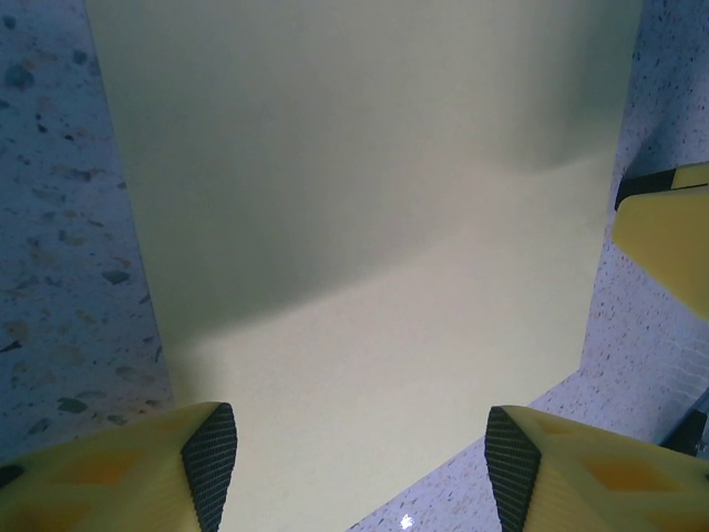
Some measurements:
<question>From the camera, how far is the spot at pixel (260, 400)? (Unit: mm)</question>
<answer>109 millimetres</answer>
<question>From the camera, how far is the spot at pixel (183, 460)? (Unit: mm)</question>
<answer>68 millimetres</answer>
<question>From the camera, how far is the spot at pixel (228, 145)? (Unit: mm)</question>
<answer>87 millimetres</answer>
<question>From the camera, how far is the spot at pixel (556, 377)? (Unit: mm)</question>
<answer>210 millimetres</answer>
